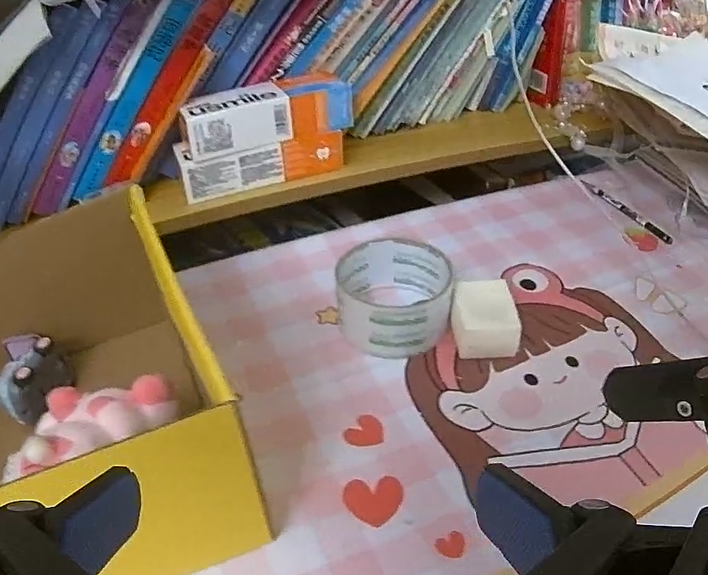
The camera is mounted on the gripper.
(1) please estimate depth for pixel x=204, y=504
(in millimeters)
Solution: 245 mm.
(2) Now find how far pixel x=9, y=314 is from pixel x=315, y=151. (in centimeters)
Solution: Close to 29.2 cm.
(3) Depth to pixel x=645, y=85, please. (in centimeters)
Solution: It's 47.6 cm away.
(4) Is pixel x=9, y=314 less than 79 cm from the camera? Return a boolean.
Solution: true
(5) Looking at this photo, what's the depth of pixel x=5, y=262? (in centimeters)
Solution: Roughly 34.2 cm from the viewpoint.
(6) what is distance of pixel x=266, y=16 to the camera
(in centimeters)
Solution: Pixel x=266, y=16 sits about 48.3 cm away.
